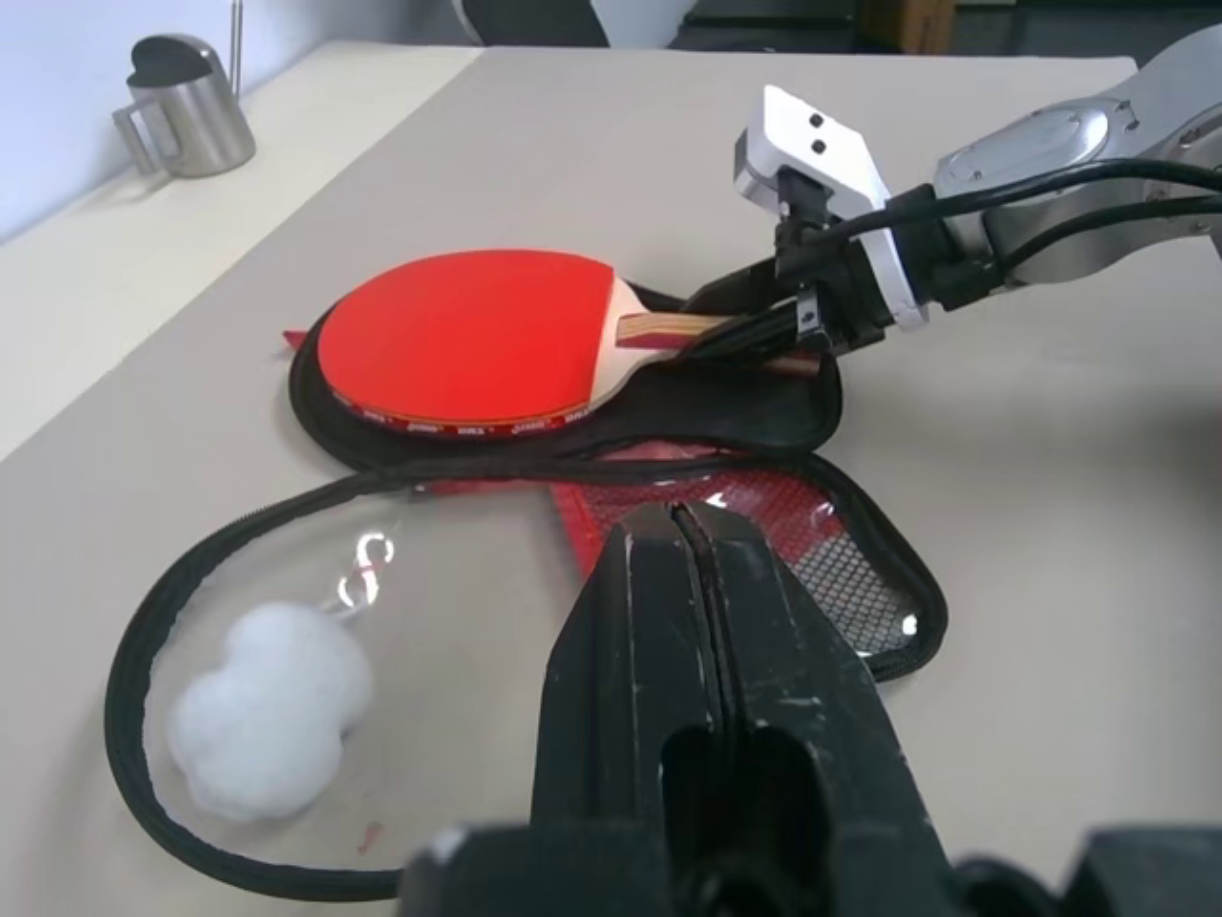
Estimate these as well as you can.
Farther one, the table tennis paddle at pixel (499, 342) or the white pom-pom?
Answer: the table tennis paddle
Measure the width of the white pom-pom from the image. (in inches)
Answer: approx. 2 inches
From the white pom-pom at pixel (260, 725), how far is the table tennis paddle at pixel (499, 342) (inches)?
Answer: approx. 8 inches
